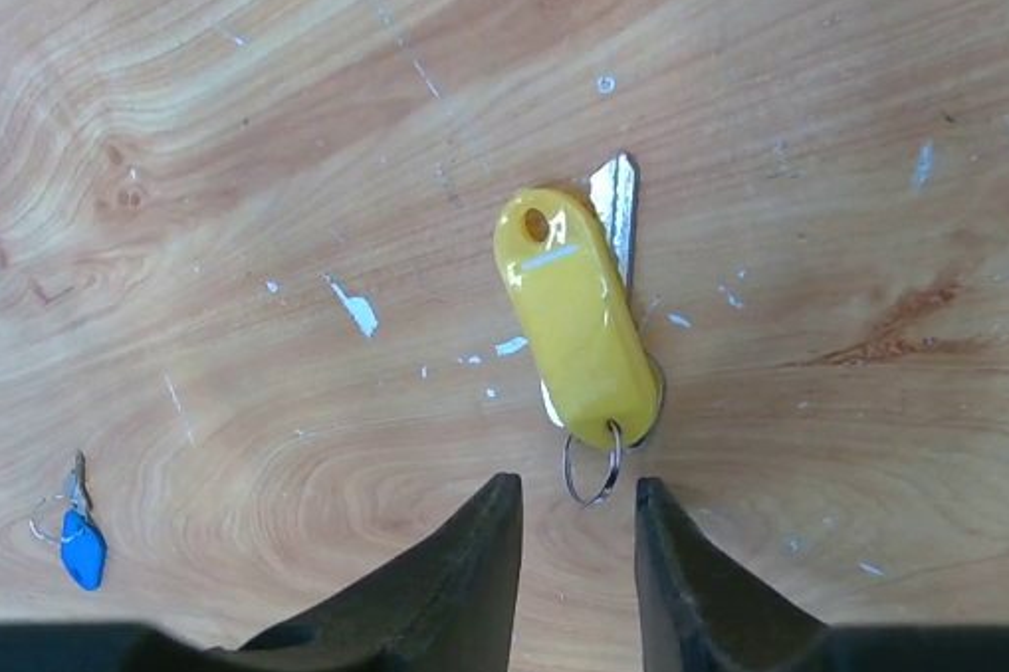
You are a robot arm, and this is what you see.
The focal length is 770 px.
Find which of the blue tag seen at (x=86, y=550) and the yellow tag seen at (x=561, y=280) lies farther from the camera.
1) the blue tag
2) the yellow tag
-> 1
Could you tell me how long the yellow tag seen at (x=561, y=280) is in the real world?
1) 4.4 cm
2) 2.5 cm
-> 1
